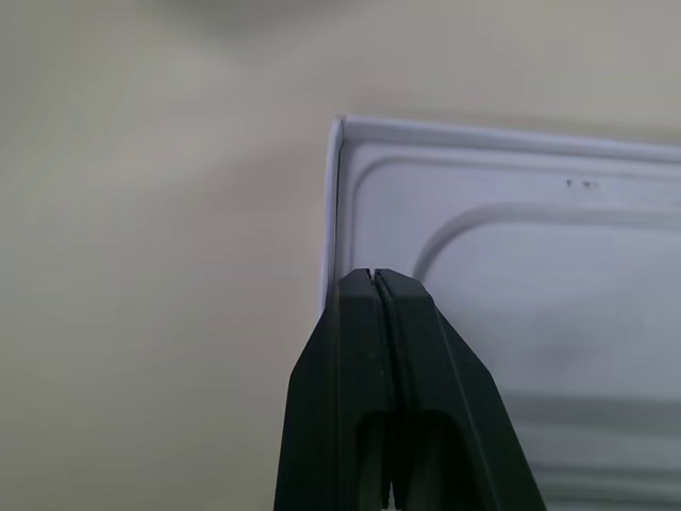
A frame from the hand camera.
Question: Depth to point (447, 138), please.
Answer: The depth is 0.113 meters.

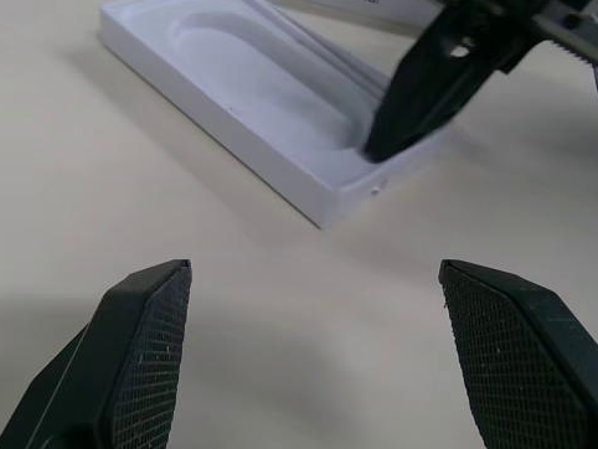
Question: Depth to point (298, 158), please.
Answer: The depth is 0.196 meters.

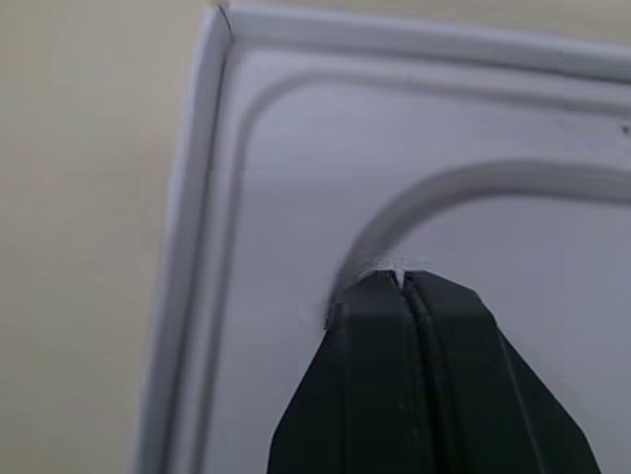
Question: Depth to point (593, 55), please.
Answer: The depth is 0.107 meters.

